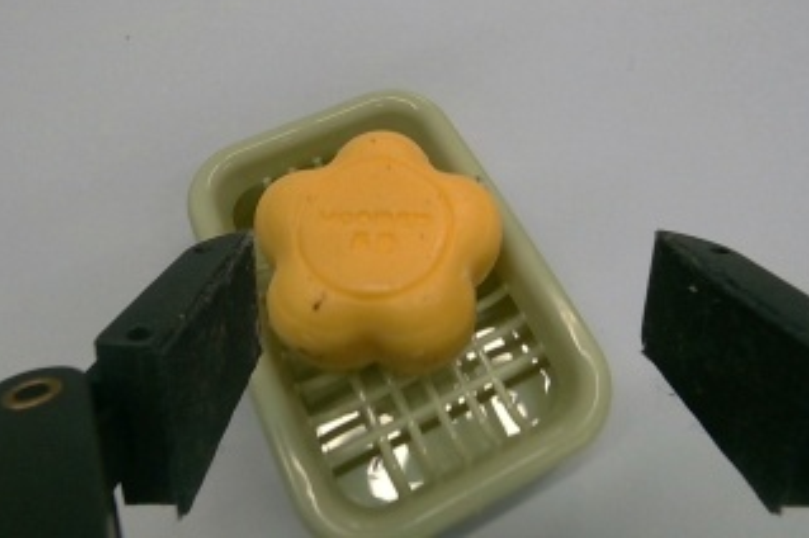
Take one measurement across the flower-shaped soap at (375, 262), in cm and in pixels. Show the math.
Actual span ≈ 6.3 cm
Opposite edges: (370, 364), (383, 131)
Span in the image = √((383 − 370)² + (364 − 131)²) = 233 px
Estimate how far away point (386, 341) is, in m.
0.13
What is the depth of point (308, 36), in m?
0.23
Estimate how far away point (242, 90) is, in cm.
22.2
